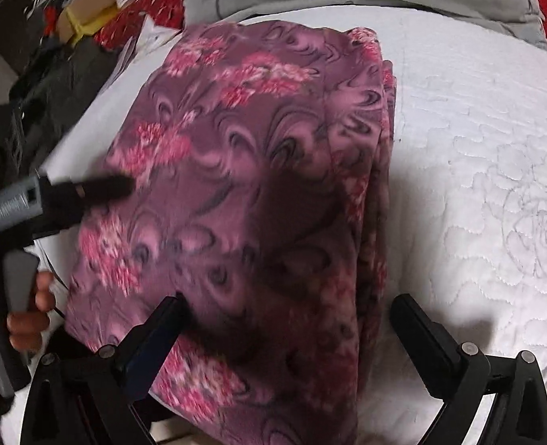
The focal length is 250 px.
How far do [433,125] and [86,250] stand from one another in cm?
24.5

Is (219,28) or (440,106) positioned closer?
(440,106)

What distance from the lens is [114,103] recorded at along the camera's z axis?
0.331 m

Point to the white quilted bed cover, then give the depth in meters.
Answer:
(481, 191), 0.095 meters

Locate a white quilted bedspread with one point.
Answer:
(501, 175)

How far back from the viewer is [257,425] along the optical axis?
7.5 centimetres

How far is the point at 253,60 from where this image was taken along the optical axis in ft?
0.434

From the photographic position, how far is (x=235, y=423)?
80mm

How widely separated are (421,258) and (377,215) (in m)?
0.030

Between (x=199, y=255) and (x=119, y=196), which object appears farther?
(x=119, y=196)

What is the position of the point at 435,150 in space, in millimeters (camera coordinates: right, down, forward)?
(90, -41, 112)

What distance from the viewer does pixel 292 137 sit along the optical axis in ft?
0.345

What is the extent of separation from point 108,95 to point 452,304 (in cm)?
62.6

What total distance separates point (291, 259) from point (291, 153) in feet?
0.148

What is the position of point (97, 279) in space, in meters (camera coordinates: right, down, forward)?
(-0.119, 0.038, 0.132)

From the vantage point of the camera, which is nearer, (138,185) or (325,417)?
(325,417)

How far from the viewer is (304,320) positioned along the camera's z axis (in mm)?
81

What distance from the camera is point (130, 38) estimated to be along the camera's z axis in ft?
1.730

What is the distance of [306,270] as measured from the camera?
0.086m
